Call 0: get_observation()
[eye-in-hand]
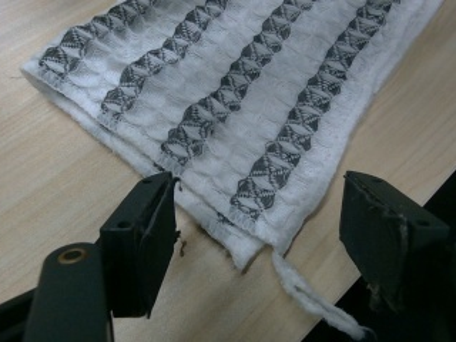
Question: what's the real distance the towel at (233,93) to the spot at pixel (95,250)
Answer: 3.8 in.

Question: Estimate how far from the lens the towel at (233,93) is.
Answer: 5.5 in.

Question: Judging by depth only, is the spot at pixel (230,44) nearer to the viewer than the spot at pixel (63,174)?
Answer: No.

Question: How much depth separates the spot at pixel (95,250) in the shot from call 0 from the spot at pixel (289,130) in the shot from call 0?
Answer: 2.6 in.

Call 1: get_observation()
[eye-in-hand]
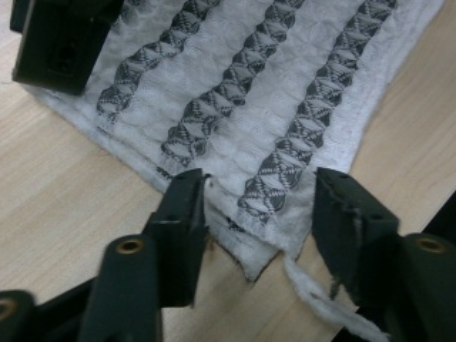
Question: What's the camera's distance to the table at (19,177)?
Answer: 4.9 in.

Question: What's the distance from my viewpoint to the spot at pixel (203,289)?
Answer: 4.1 in.

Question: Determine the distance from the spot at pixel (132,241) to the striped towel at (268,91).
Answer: 3.5 in.

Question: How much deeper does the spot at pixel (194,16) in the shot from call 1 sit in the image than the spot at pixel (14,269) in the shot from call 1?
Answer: 1.5 in.

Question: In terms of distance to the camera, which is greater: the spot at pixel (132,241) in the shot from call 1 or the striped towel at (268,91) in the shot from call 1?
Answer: The striped towel at (268,91) in the shot from call 1.

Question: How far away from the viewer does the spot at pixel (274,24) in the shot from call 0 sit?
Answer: 6.2 in.

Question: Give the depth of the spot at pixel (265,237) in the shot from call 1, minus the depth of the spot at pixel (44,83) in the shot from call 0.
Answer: -1.3 in.

